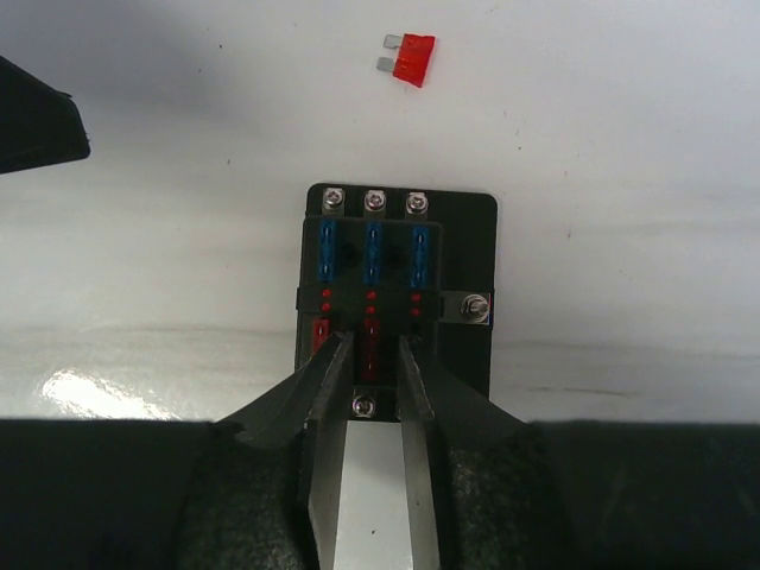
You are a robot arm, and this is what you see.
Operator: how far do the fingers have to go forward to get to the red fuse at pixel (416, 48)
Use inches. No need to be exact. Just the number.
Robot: 4
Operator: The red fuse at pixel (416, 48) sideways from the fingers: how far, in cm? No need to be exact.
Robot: right by 2
